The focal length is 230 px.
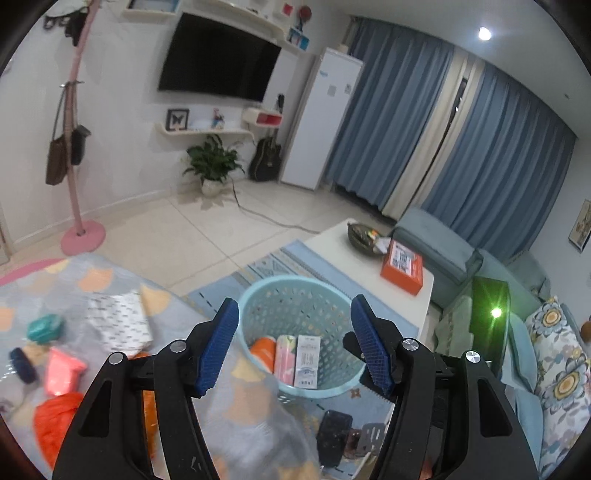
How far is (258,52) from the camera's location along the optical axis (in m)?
1.416

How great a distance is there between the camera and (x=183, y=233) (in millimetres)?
1440

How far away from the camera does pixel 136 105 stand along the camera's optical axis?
3.369ft

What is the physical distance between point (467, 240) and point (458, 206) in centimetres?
43.6

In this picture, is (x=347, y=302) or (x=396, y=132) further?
(x=396, y=132)

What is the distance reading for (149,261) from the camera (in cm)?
114.7

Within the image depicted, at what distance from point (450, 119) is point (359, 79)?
1165 millimetres

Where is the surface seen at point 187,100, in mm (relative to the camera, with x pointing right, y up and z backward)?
(-830, 1099, -1333)

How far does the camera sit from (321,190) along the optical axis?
2917 mm

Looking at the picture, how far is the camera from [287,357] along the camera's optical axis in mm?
478

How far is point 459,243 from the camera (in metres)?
1.824

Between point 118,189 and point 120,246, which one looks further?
point 118,189

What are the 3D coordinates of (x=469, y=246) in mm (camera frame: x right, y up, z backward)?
(1828, -14, -1891)

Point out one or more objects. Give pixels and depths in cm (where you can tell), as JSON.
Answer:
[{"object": "pink coat stand", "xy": [73, 191]}, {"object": "pale blue perforated basket", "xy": [296, 292], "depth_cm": 49.9}, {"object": "guitar", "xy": [266, 159], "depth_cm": 239.1}, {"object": "potted plant", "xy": [212, 166], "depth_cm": 168.2}, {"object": "dotted white wrapper", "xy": [120, 321], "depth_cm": 18.5}, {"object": "pink bottle", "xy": [284, 358], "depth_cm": 47.6}]

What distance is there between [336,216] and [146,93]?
212.9 centimetres

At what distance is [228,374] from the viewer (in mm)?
206

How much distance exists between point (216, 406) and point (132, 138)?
1.717 meters
